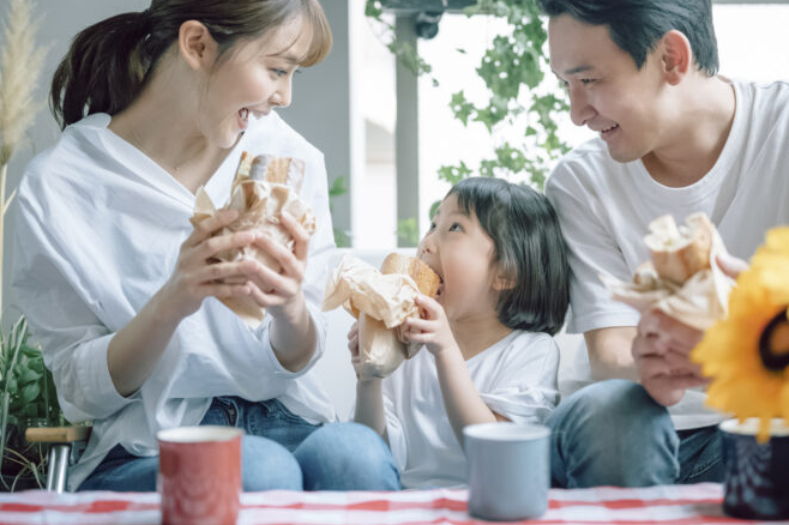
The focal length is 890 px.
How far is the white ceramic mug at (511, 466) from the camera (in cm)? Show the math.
Edges: (504, 422), (504, 521)
Physical size: about 10.5 cm
Size in pixels = 521 - 422 = 99 px
Depth = focal length * physical size / size in pixels = 890 * 10.5 / 99 = 94.4 cm
